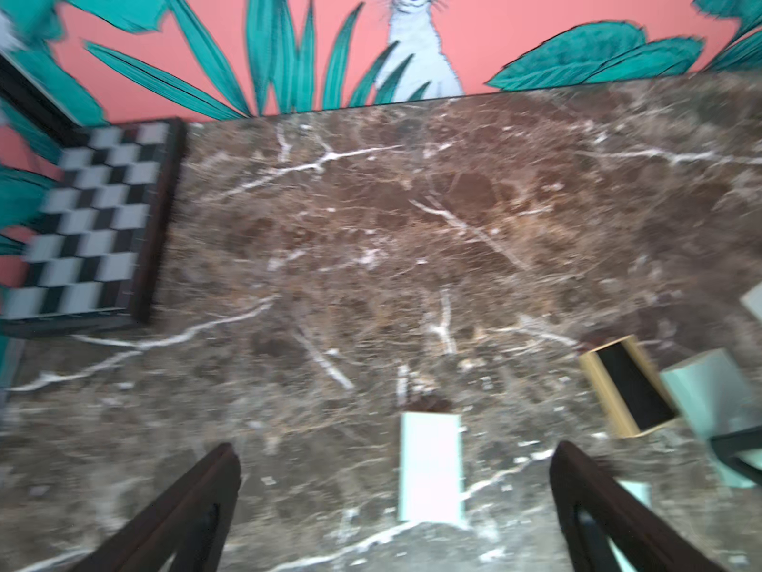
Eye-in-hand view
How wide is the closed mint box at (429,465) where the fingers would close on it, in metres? 0.056 metres
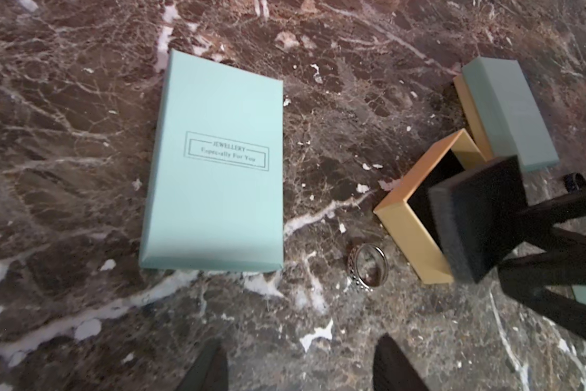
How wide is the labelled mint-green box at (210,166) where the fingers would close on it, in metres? 0.051 metres
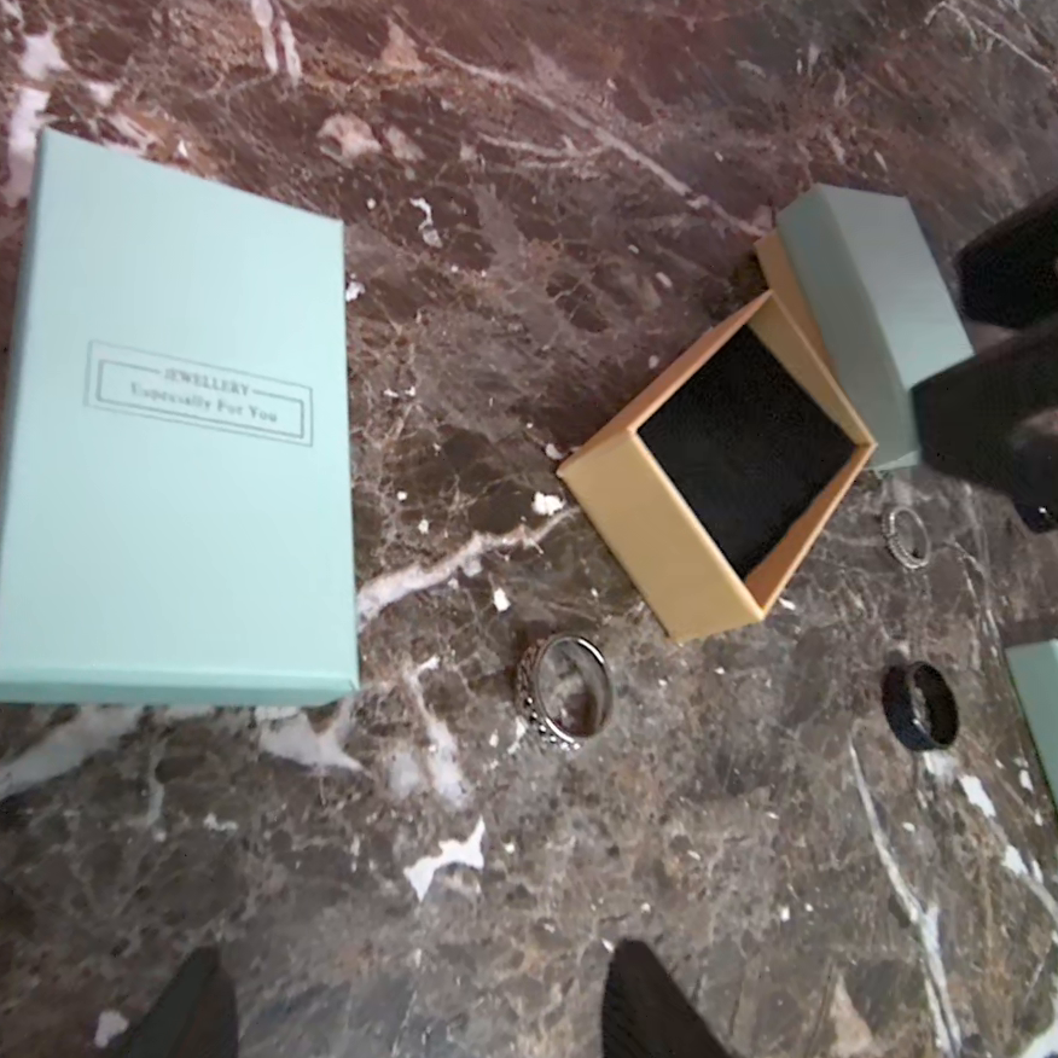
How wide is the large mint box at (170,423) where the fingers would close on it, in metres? 0.050 metres
